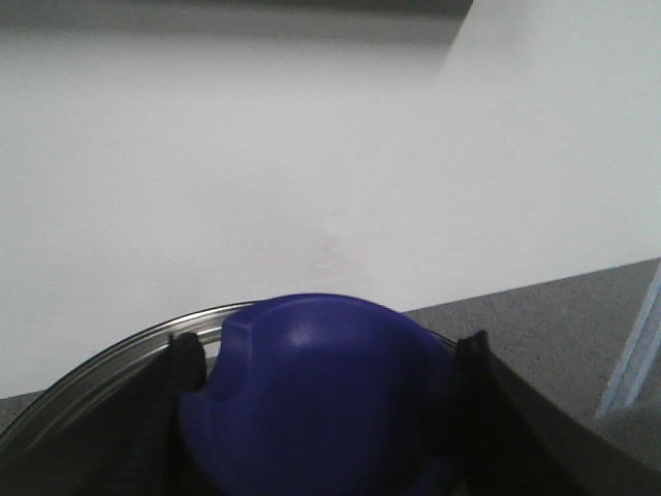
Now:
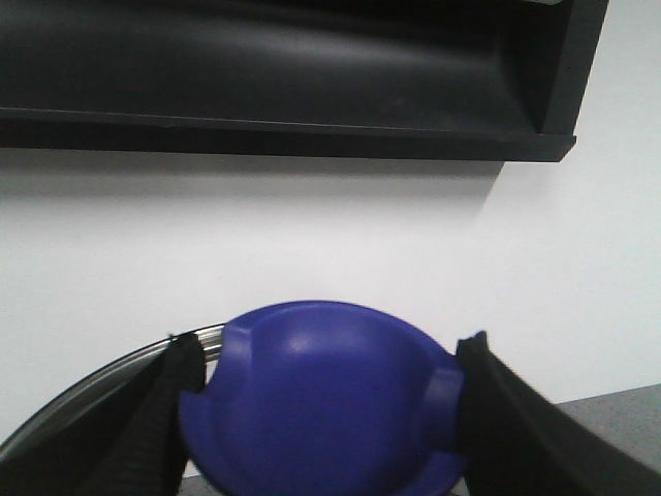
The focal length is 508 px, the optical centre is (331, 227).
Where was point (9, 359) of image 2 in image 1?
out of view
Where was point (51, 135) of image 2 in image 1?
out of view
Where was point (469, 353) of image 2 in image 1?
on the gripper
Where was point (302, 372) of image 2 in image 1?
moved
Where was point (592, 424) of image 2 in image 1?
[553, 306]
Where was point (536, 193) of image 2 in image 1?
[510, 43]
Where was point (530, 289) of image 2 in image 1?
[496, 162]
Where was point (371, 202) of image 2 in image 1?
[309, 45]
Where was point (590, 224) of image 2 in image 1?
[568, 85]
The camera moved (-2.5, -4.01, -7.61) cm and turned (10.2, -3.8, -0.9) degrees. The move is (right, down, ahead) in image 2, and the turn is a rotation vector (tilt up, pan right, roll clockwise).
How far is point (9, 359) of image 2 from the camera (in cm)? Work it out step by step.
Match in image 1: out of view, so can't triangulate
Estimated depth ≈ 37.1 cm
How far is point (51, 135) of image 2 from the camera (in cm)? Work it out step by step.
Match in image 1: out of view, so can't triangulate
Estimated depth ≈ 29.8 cm
